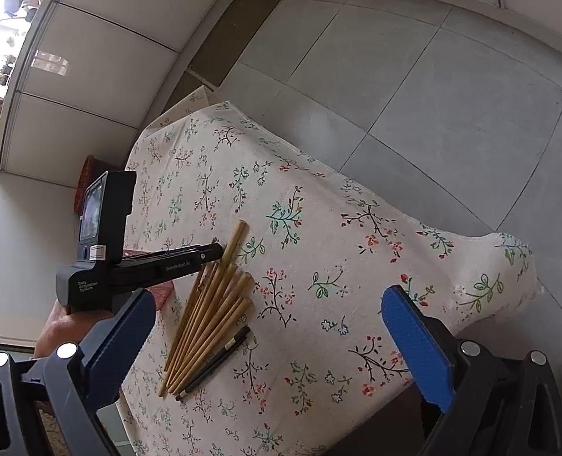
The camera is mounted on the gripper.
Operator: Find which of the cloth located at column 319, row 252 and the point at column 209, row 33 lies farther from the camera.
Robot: The point at column 209, row 33.
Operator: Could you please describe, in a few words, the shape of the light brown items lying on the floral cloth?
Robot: Long, thin, straight sticks
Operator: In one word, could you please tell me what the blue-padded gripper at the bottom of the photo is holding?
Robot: Nothing
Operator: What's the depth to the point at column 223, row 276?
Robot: 30.7 centimeters.
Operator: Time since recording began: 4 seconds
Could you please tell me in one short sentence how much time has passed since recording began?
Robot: 4 seconds have passed since recording began.
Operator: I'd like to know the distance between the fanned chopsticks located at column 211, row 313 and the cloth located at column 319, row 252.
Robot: 15.8 centimeters.
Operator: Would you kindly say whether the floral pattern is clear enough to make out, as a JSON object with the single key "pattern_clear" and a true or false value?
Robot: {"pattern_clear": true}
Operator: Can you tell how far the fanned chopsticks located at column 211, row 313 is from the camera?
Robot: 30.9 centimeters.
